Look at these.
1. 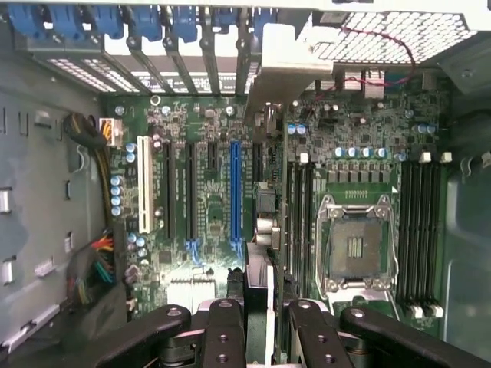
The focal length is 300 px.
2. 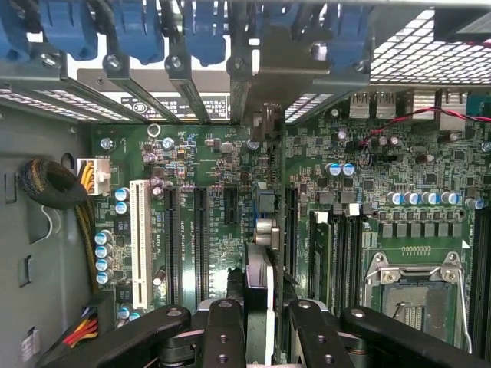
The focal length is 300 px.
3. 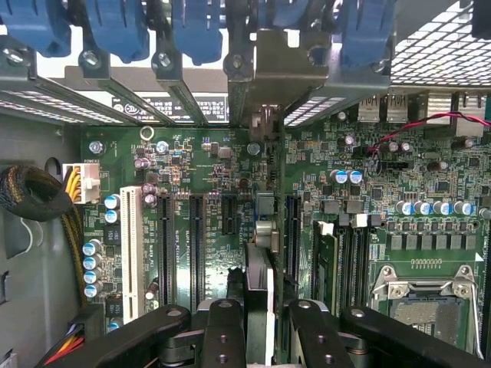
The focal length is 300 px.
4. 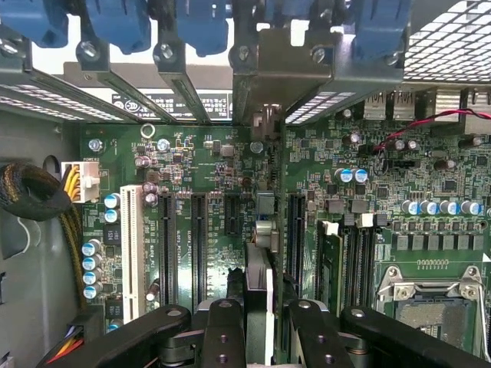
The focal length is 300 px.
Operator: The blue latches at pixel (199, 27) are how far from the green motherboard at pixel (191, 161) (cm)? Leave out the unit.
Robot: 12.4
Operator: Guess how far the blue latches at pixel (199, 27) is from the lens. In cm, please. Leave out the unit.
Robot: 7.0
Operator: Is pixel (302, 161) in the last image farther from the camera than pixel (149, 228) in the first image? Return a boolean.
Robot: False
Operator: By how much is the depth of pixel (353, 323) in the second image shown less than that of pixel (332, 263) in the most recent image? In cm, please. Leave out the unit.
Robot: 8.3
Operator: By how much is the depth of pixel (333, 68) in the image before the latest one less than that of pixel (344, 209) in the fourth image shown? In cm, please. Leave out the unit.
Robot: 10.8
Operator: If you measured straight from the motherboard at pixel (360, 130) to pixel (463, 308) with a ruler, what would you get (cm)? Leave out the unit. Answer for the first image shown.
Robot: 18.9
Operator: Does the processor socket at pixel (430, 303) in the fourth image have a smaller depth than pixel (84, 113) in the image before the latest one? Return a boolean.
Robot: False
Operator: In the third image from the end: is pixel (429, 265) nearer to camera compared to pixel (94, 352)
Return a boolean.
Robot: False
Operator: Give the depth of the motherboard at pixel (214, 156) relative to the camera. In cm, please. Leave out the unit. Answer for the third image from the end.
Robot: 21.0
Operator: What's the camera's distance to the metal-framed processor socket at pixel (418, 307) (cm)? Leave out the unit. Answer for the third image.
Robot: 20.7
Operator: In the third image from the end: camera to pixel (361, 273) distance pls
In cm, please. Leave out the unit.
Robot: 22.0
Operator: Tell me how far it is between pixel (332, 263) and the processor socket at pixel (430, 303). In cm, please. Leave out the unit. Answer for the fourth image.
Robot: 8.4
